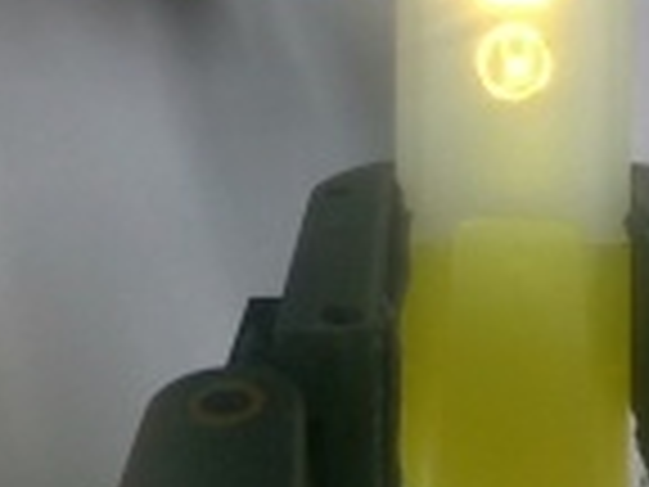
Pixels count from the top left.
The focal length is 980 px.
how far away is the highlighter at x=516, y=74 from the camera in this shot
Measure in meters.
The depth is 0.081 m.
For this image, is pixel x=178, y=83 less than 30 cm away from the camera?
Yep.
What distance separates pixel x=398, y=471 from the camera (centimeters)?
It's roughly 8.0 cm from the lens.
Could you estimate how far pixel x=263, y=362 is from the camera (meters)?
About 0.073 m from the camera.
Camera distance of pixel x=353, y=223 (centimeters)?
Looks like 8.2 cm.
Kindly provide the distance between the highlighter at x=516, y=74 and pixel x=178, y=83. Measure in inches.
4.4 in
